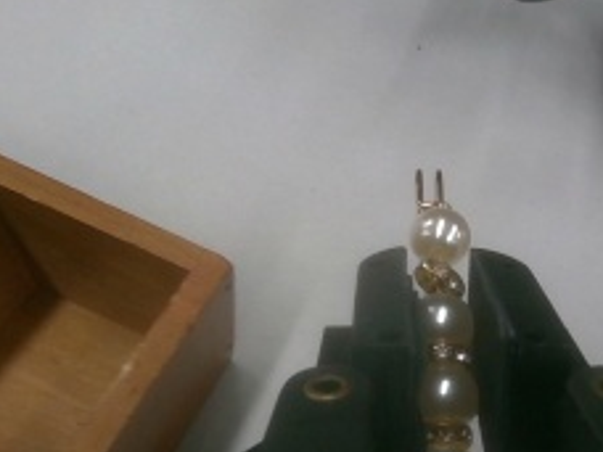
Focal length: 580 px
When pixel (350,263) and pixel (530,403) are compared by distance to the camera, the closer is pixel (530,403).
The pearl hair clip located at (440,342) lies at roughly 9 centimeters from the camera.
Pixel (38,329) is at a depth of 17 centimeters.
